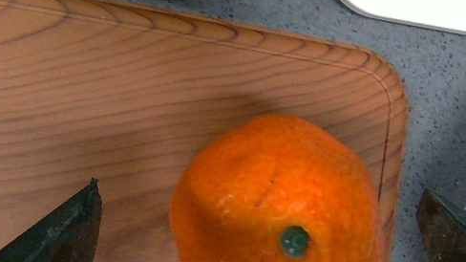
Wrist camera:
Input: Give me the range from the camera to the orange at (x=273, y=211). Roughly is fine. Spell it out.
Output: eleven centimetres
